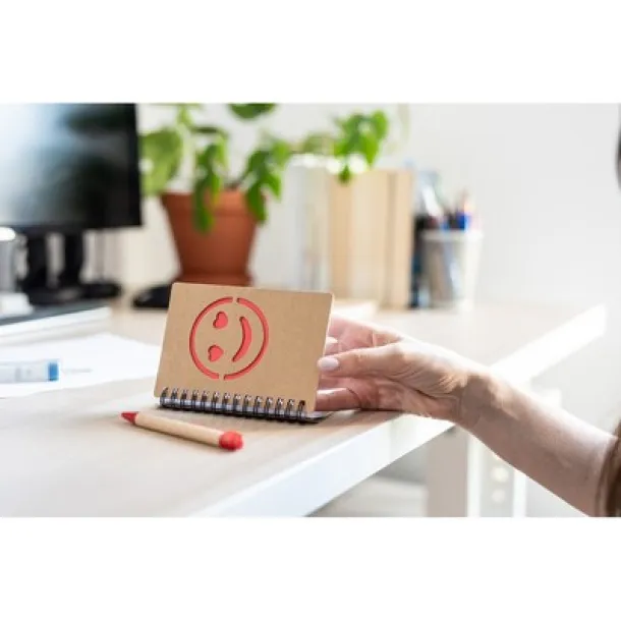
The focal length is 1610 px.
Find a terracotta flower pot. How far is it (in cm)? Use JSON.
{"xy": [214, 243], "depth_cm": 217.8}
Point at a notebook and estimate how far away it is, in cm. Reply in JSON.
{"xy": [242, 352], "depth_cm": 145.4}
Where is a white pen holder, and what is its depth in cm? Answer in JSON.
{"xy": [451, 267], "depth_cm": 211.2}
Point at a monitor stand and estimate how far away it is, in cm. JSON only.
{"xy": [65, 278], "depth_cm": 217.9}
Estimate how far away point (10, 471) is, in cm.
130.0
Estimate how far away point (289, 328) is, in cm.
144.7
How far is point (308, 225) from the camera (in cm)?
220.4
